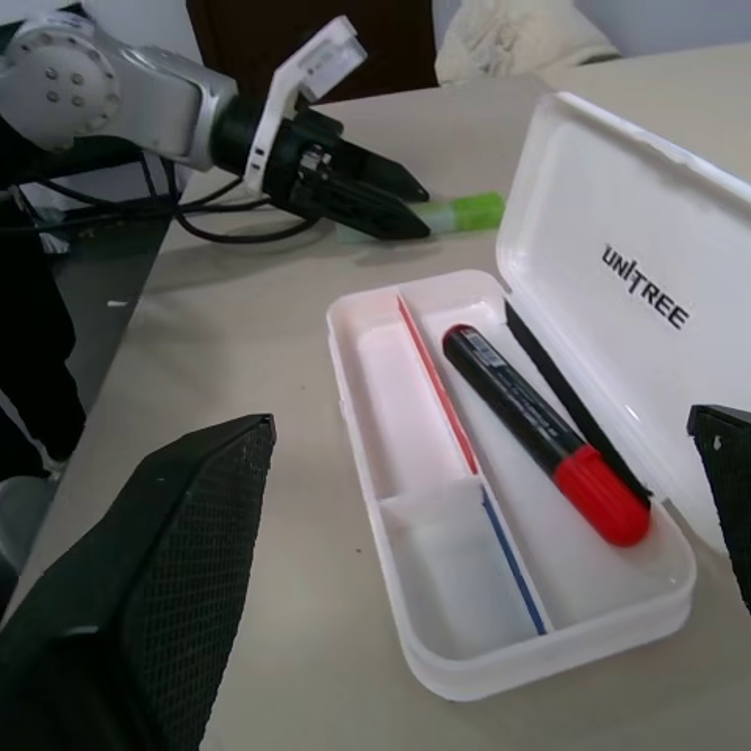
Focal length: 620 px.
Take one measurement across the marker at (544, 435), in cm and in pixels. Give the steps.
True span ~ 1.6 cm
Edge pixels: (528, 452), (560, 420)
Span in pixels = sqrt((560 - 528)**2 + (452 - 420)**2) = 45 px
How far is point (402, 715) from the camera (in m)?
0.159
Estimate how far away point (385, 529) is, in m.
0.190
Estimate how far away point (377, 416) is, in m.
0.251
